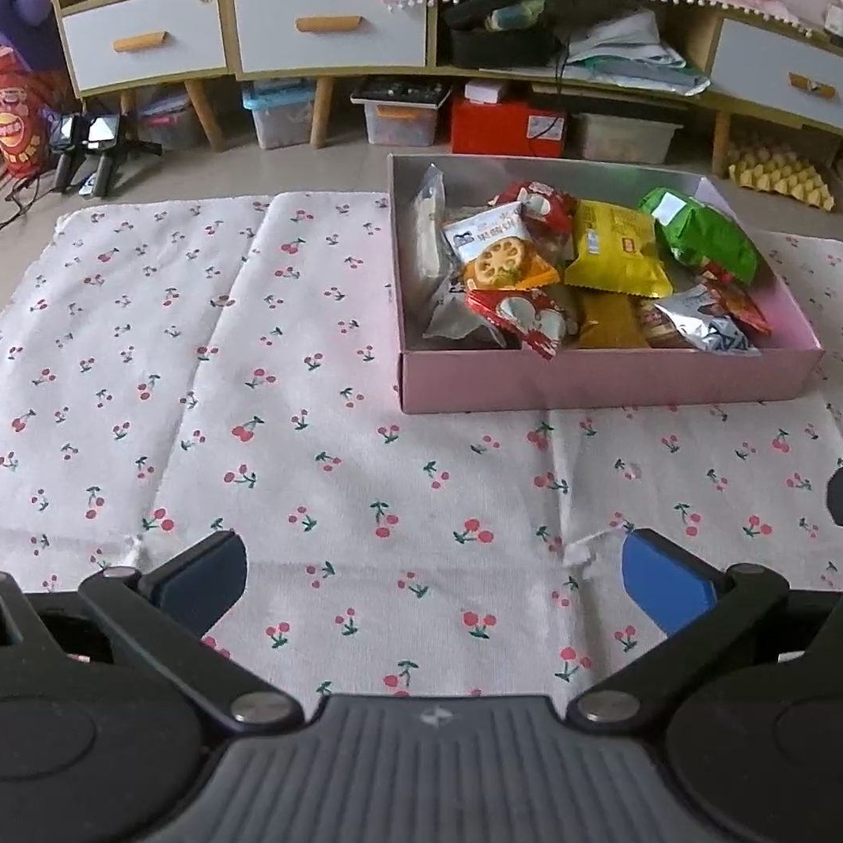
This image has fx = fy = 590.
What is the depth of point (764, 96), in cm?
94.1
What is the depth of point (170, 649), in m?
0.069
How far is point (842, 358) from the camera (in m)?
0.352
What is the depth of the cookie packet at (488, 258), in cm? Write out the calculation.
True span ≈ 4.3 cm
Edges: (461, 270), (532, 240)
Apparent span = sqrt((532 - 461)^2 + (270 - 240)^2) = 77 px
Depth = focal length * true span / apparent span = 590 * 4.3 / 77 = 32.9 cm
